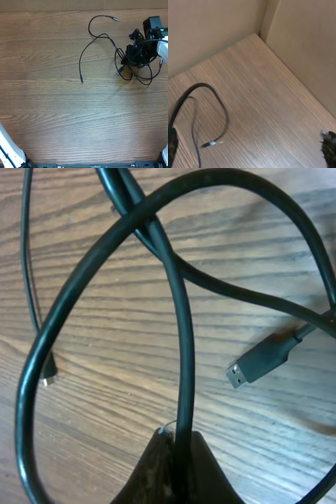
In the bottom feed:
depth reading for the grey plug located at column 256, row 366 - 15.9 cm
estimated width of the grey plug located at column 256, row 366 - 1.5 cm
